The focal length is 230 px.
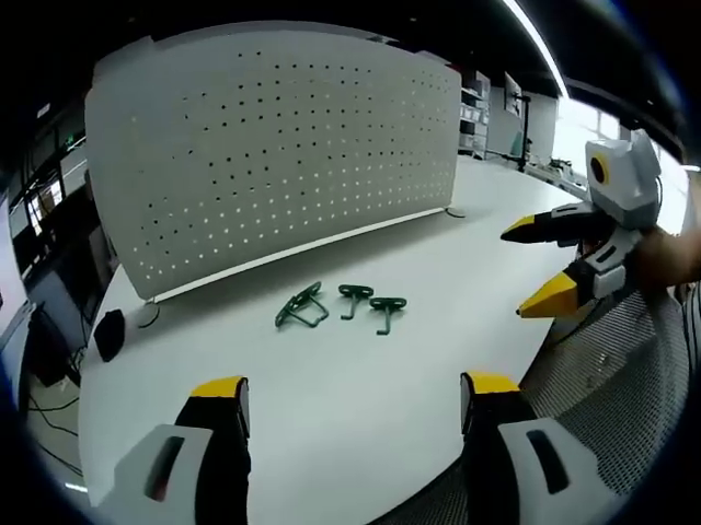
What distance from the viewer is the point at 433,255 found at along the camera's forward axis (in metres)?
0.380

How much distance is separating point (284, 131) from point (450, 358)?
14.06 inches

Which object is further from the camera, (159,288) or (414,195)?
(414,195)

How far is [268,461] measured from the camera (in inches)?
5.29

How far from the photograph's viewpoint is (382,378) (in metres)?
0.205

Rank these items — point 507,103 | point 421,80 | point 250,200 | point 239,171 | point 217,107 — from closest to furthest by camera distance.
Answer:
1. point 217,107
2. point 239,171
3. point 250,200
4. point 421,80
5. point 507,103

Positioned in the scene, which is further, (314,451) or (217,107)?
(217,107)

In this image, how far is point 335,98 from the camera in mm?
283

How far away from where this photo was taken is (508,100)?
1181 millimetres

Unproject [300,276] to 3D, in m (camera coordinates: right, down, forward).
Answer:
(-0.077, 0.010, 0.341)

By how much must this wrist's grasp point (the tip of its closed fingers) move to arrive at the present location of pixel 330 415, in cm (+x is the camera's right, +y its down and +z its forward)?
(-1.7, 7.8, 5.1)

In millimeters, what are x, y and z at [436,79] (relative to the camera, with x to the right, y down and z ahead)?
(175, -397, 338)

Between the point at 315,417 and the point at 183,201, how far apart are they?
1.016 feet

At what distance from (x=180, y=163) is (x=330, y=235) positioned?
282 mm

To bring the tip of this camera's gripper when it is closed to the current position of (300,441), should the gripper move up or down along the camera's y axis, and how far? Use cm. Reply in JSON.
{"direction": "down", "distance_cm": 9.5}

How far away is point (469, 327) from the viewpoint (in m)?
0.250

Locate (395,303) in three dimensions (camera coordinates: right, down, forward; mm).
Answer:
(52, 41, 272)

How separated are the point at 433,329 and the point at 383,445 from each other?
144 mm

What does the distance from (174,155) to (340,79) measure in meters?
0.263

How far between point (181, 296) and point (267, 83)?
0.344 metres

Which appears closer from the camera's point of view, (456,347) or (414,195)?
(456,347)

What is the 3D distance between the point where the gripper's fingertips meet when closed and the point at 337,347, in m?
0.118

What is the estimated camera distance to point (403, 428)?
162 mm

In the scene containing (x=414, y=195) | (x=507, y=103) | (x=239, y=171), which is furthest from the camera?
(x=507, y=103)

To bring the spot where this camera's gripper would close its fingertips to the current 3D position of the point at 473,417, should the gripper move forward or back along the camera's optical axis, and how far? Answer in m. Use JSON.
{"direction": "back", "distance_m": 0.059}

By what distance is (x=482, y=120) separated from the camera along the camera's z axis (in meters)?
3.150

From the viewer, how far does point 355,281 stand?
32.7cm
